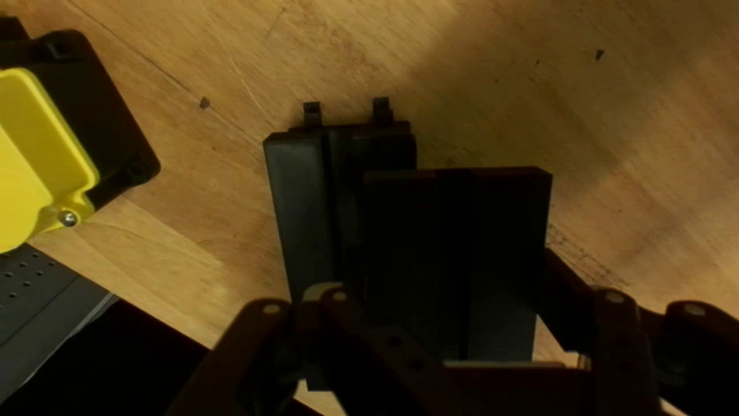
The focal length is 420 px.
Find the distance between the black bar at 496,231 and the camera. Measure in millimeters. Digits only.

151

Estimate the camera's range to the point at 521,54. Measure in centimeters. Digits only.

19.9

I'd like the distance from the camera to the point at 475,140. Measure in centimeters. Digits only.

21.9

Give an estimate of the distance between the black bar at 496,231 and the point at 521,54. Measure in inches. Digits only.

3.9

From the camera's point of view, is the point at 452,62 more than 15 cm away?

Yep

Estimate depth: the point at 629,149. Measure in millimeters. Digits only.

217

